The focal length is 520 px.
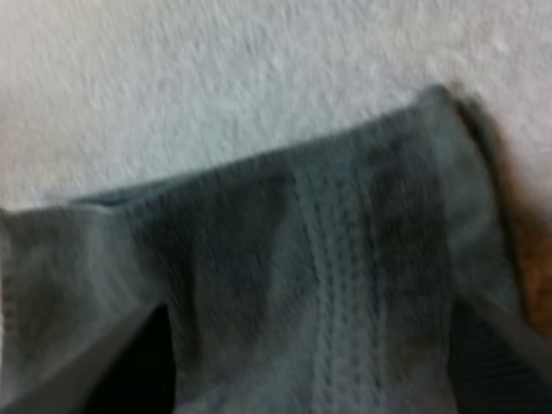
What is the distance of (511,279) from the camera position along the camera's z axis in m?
0.176

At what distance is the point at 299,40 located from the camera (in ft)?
0.738

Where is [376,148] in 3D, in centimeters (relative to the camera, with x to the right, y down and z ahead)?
(3.6, -2.5, 19.9)

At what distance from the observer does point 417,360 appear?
0.463 feet

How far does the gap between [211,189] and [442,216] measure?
0.285 ft

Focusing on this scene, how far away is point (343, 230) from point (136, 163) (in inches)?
6.39

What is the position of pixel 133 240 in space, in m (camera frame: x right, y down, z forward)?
(-0.053, 0.009, 0.187)

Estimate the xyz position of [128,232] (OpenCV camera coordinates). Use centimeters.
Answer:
(-5.5, 0.6, 18.8)

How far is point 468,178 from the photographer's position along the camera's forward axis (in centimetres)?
18.3

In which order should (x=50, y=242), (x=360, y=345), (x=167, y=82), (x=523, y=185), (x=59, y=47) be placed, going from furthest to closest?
(x=59, y=47) > (x=167, y=82) > (x=50, y=242) > (x=523, y=185) > (x=360, y=345)

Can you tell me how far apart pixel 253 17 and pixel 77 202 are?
0.145m

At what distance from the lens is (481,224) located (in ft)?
0.594

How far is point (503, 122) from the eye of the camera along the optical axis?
7.00 inches

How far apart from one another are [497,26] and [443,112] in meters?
0.033

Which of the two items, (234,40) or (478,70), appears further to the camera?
(234,40)

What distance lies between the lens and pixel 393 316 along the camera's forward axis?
5.64 inches

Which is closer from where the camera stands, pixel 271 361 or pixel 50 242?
pixel 271 361

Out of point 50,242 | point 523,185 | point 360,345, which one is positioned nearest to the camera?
point 360,345

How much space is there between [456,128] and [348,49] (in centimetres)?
5.6

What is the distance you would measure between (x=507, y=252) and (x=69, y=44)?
269mm

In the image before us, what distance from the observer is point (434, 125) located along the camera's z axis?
0.190 m

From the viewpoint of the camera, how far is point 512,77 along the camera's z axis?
0.579ft

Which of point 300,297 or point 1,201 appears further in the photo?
point 1,201
